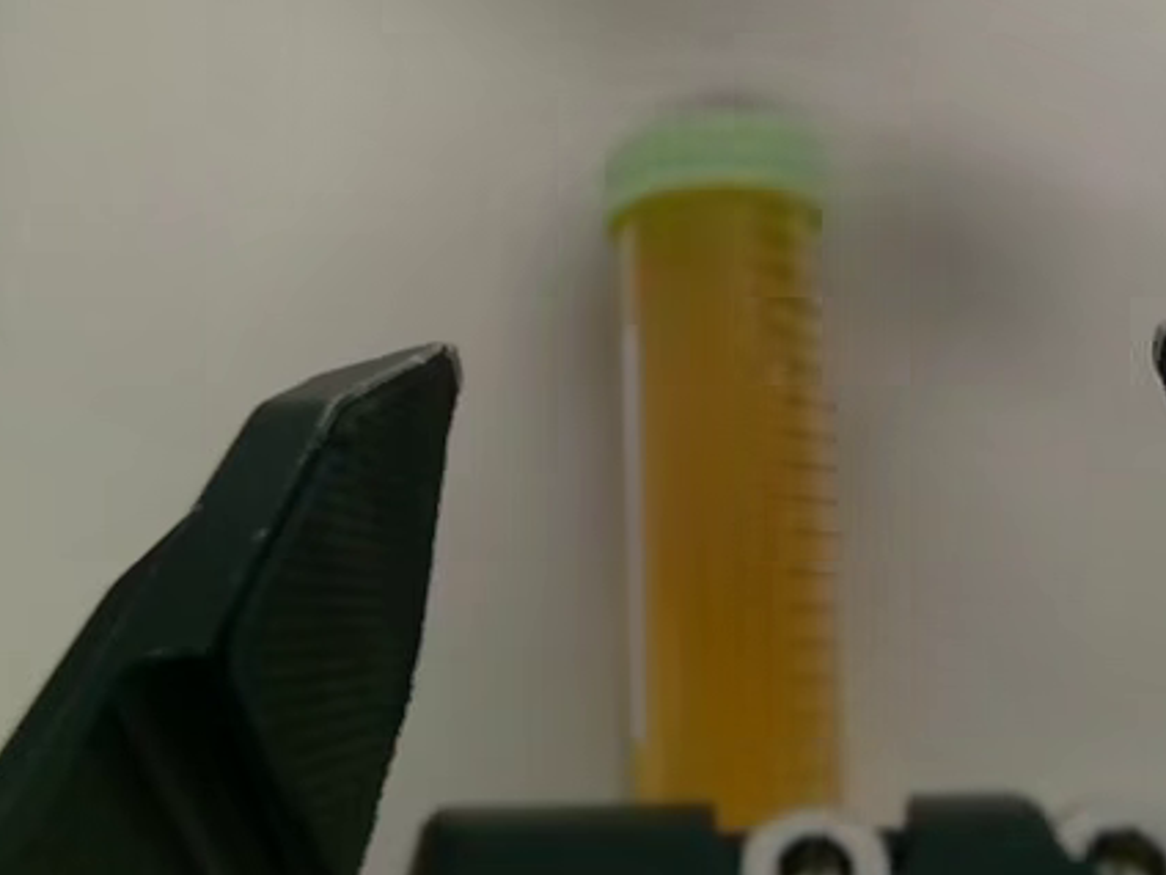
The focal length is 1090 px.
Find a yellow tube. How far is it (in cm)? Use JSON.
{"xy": [713, 191], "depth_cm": 14.6}
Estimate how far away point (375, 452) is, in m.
0.080
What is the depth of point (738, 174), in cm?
14.6
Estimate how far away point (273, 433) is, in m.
0.073
